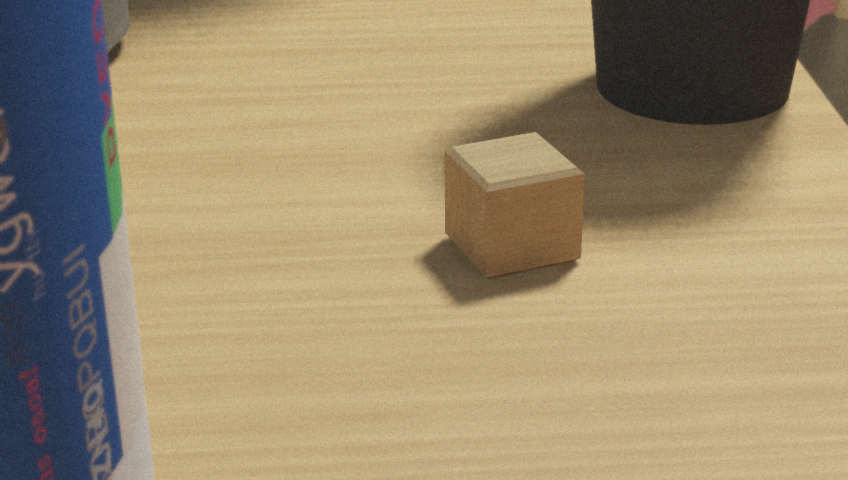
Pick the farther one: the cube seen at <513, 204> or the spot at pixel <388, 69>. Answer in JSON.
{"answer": "spot at pixel <388, 69>"}
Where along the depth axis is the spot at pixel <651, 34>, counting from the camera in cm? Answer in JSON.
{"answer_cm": 38.0}
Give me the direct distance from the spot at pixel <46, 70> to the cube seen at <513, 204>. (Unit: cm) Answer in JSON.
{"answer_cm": 15.8}
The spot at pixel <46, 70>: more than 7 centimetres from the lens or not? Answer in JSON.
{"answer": true}
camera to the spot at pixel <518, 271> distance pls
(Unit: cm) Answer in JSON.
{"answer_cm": 32.1}
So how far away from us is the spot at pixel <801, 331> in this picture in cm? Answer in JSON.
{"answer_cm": 30.0}
